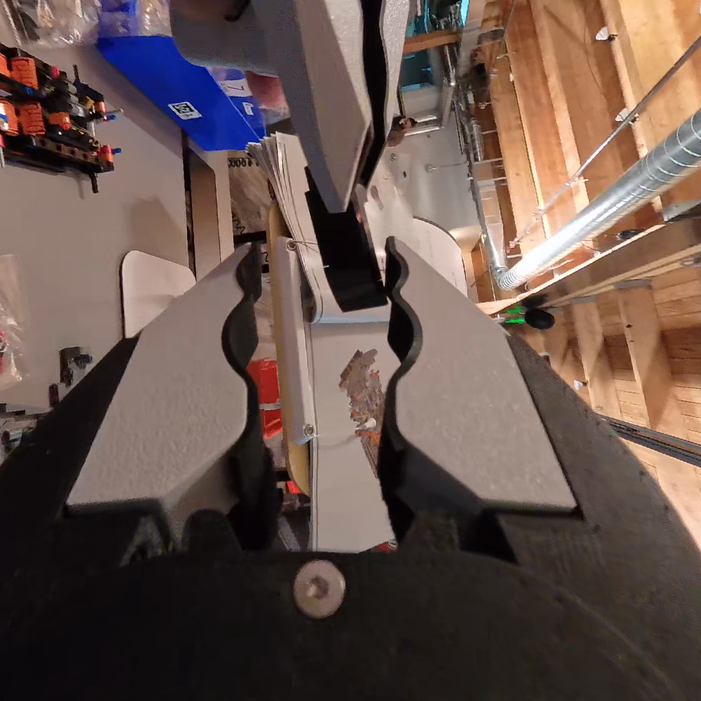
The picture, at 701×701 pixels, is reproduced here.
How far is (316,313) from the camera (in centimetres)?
44.1

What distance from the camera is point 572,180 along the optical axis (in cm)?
431.8

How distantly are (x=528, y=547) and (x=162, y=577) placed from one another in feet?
0.150

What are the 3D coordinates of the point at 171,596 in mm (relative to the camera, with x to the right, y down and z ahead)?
(-20, 26, 52)

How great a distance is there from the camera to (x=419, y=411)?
0.260 feet

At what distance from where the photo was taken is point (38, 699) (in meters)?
0.045

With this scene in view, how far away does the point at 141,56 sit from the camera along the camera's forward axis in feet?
1.362

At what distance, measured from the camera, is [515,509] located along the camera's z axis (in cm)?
6.8

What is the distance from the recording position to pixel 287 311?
44.5 centimetres

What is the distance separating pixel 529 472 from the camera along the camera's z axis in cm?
7.2

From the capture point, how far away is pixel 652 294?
4.415 m

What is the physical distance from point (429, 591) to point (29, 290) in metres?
0.380

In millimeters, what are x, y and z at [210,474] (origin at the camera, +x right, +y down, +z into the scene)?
(-22, 18, 69)

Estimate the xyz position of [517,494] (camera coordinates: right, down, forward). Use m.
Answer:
(0.024, 0.020, 0.069)
